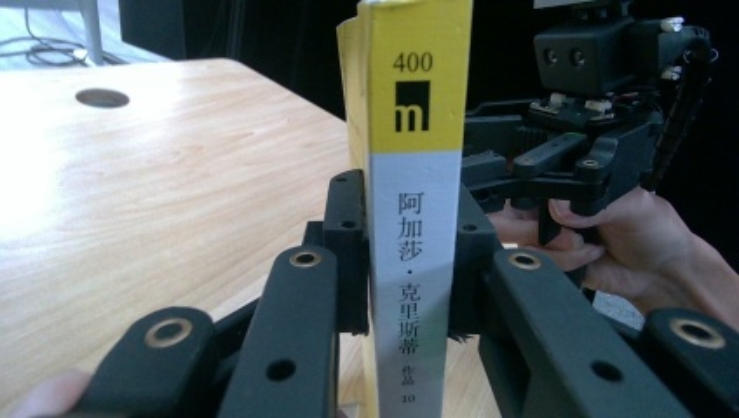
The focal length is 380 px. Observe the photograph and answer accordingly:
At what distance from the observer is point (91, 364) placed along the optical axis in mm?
204

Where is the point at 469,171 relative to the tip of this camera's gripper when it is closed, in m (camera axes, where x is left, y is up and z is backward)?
(-0.030, 0.017, -0.040)

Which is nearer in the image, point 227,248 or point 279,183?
point 227,248

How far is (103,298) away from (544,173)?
263 mm

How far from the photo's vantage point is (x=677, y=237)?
0.700 feet

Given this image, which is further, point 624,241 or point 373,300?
point 624,241

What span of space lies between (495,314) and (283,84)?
1.71 metres

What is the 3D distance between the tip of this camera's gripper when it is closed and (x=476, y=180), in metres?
0.06

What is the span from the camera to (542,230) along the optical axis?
20.4 cm

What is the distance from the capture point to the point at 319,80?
1556 mm

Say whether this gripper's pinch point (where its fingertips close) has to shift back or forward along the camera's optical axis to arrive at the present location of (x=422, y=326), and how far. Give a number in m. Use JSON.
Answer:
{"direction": "back", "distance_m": 0.030}

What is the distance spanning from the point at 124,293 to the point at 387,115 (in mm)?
251

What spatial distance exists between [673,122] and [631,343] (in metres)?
0.17

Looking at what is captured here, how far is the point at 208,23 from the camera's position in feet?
5.42

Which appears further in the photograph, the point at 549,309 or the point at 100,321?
the point at 100,321

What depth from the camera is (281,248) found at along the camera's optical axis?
0.32m

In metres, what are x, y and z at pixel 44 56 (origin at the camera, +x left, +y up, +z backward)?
(1.494, 0.703, -1.728)

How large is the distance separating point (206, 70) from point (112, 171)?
0.30 metres

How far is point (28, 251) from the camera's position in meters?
0.25

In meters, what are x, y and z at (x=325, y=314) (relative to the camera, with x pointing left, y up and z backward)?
(0.007, -0.017, -0.061)

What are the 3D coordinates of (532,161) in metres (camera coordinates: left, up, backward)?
(-0.070, 0.021, -0.161)

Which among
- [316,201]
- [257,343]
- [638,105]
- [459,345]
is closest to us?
[257,343]

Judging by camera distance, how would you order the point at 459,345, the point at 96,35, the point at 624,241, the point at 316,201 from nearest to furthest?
the point at 624,241, the point at 459,345, the point at 316,201, the point at 96,35

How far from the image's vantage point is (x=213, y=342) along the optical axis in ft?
0.20

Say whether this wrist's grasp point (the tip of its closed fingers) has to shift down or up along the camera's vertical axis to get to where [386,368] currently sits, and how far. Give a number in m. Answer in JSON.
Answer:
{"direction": "down", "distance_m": 0.034}

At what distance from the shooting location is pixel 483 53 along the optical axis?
3.650ft

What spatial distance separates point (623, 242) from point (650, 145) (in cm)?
6.7
